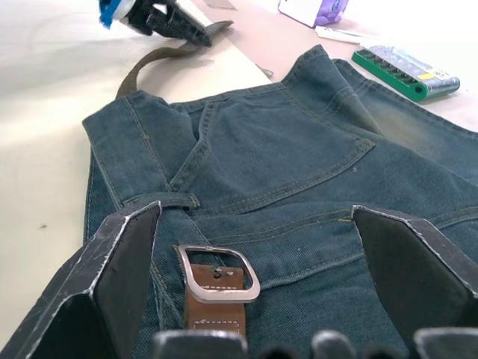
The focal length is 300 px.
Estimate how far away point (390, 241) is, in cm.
8.2
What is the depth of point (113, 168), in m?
0.207
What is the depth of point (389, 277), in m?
0.083
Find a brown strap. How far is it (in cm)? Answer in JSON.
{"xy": [218, 317], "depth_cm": 14.1}
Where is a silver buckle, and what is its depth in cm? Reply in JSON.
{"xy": [205, 295], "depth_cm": 13.9}
